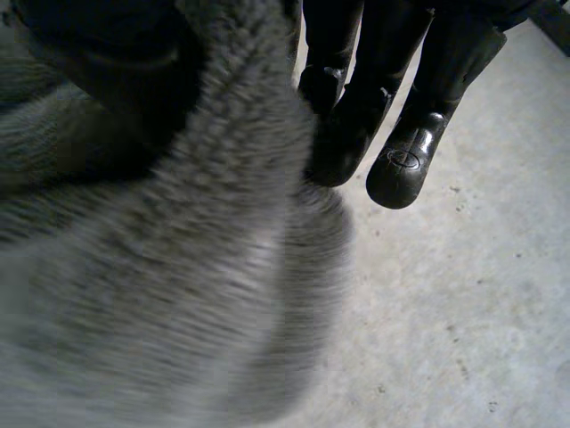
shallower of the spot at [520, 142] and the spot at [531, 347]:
spot at [531, 347]
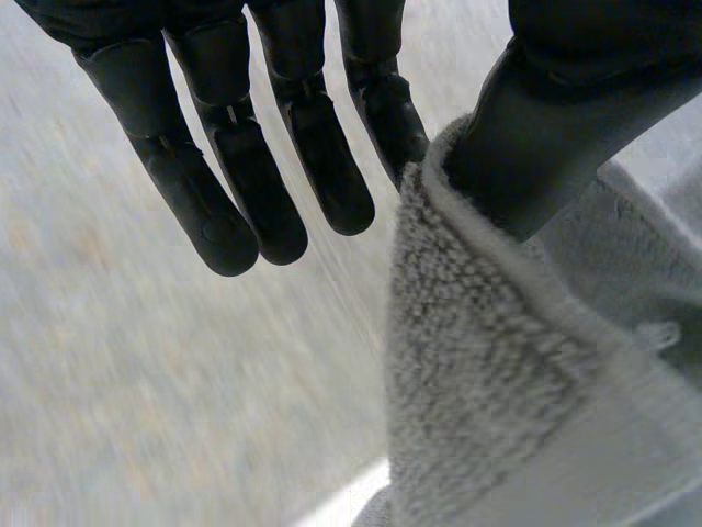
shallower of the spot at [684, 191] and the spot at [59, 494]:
spot at [59, 494]
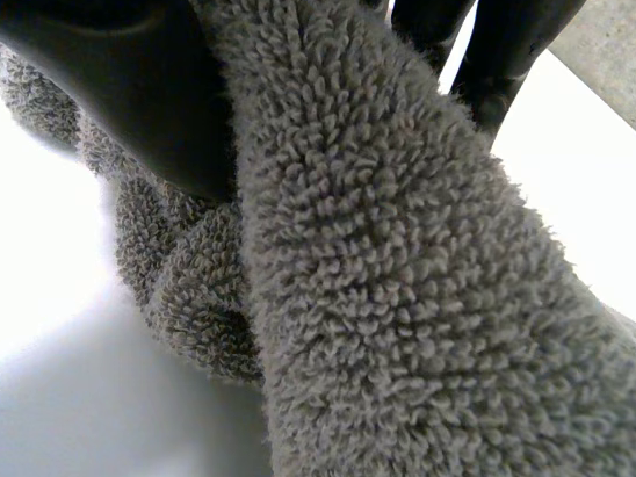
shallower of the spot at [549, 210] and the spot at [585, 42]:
spot at [549, 210]
